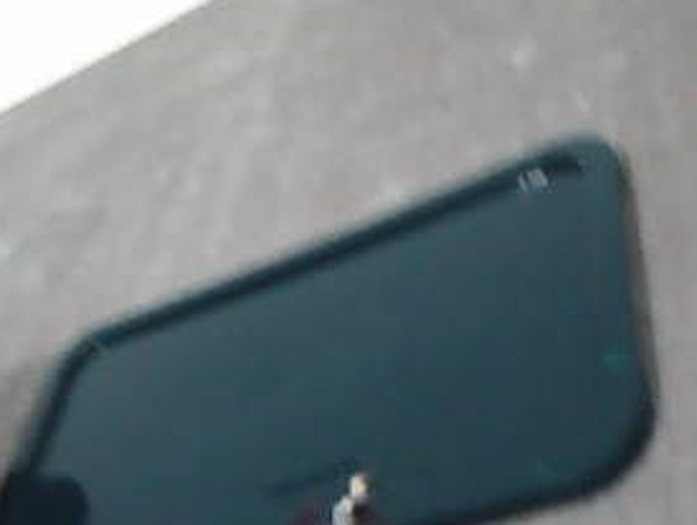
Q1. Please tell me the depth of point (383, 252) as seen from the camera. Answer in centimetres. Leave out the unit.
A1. 43.9

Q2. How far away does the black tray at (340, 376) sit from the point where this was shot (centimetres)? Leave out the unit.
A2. 39.5

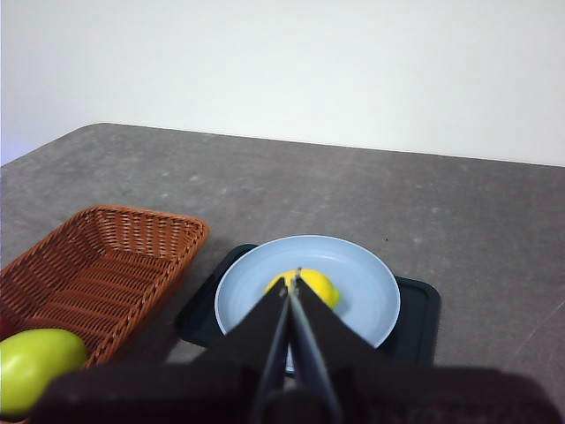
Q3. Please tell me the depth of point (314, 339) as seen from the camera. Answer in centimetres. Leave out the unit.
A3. 8.8

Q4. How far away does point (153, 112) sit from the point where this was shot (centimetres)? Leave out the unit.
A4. 93.4

